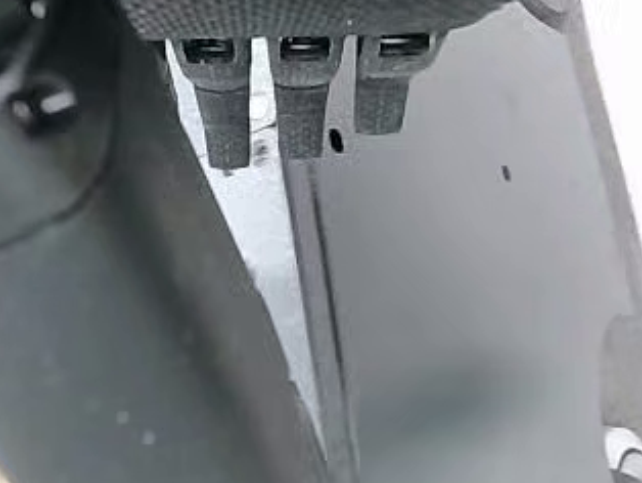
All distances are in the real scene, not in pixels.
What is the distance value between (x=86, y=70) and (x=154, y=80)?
0.01 metres

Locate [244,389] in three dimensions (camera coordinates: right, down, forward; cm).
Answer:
(-1.0, 1.9, 8.1)

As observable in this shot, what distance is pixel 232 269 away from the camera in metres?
0.08

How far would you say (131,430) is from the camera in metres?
0.07

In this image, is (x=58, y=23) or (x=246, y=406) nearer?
(x=58, y=23)

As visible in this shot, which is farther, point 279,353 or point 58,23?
point 279,353

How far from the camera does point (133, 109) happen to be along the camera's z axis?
62 mm

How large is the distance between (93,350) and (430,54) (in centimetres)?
8.5

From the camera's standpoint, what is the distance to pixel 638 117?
0.55 metres

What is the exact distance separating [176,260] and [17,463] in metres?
0.03

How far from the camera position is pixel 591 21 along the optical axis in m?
0.57

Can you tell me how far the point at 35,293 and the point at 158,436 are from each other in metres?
0.03

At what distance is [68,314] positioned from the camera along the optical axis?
0.196ft

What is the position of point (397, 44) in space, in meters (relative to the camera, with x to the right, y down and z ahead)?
(0.013, -0.036, 0.113)

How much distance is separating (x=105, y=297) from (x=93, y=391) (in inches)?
0.47

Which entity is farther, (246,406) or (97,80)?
(246,406)

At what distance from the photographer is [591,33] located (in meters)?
0.57

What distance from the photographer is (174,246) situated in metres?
0.07

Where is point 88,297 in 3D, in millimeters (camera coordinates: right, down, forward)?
(-24, 6, 60)

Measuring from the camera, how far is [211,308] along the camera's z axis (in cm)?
7.4

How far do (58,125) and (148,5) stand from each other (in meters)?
0.03
